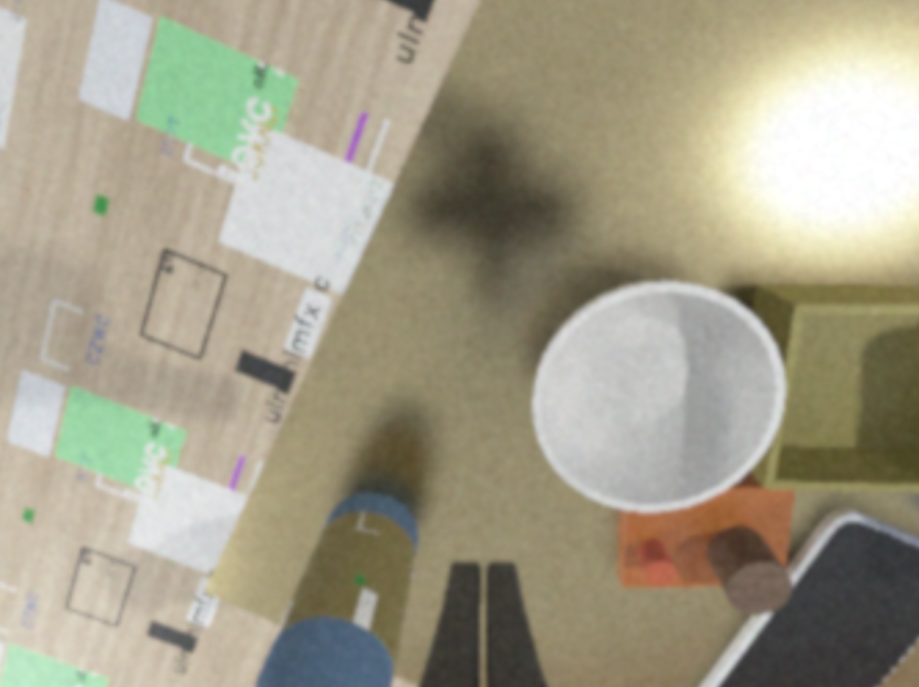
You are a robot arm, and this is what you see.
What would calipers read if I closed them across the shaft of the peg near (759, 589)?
26 mm
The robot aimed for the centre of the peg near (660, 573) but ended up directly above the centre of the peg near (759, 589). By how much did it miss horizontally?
37 mm
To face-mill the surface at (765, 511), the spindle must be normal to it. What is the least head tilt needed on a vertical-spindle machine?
0°
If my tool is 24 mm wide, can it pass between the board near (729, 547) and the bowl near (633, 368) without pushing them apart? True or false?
false
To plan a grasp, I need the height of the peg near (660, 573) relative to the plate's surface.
15 mm
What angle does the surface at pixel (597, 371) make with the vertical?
89°
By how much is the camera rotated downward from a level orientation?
72°
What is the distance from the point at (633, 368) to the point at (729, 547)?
85 mm
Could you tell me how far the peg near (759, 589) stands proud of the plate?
24 mm
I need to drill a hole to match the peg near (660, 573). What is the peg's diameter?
13 mm
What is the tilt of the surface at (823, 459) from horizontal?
88°
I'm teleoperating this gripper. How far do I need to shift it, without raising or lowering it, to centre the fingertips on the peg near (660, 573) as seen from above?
108 mm
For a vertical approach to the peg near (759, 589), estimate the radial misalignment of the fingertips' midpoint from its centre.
135 mm
